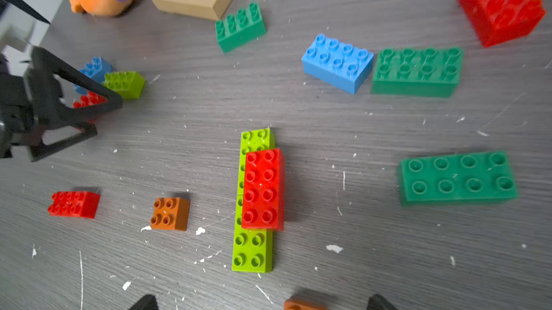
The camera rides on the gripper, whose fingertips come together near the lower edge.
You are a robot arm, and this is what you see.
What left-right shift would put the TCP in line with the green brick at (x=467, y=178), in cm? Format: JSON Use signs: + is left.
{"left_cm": -13.9}
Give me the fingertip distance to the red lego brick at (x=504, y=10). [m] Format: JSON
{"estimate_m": 0.267}
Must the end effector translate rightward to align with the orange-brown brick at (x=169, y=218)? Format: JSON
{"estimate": false}
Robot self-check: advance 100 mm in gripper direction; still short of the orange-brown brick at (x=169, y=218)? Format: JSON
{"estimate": true}
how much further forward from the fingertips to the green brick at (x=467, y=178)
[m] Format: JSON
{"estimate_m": 0.077}
